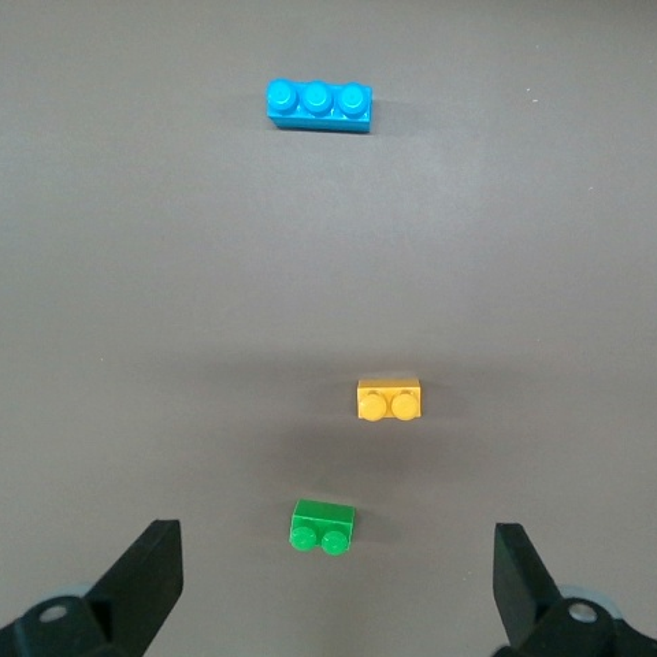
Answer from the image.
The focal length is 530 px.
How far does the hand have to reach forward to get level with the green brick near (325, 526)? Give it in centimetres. 35.5 centimetres
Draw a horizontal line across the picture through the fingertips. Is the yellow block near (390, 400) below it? no
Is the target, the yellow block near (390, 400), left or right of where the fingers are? right
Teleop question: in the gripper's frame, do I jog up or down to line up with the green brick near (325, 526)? down
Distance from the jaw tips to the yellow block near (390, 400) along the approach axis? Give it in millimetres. 359 millimetres
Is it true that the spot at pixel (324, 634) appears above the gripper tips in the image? no
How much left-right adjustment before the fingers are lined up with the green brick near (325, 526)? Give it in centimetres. left: 3.9 centimetres
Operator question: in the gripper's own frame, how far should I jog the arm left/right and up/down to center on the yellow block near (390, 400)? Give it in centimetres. right: 2.6 centimetres; down: 3.4 centimetres
